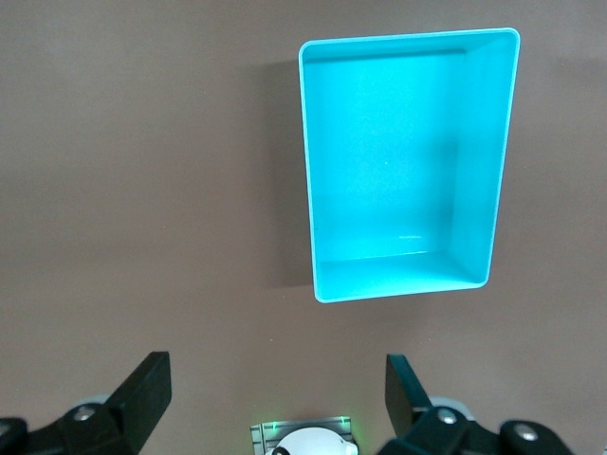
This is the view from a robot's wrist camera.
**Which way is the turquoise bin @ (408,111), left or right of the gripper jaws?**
Right

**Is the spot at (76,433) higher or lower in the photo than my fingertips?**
Lower

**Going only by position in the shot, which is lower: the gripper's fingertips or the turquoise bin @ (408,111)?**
The gripper's fingertips

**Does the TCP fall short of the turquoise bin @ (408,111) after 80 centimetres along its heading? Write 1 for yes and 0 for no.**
0

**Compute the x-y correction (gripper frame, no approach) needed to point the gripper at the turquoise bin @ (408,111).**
15.8 centimetres right, 18.3 centimetres up

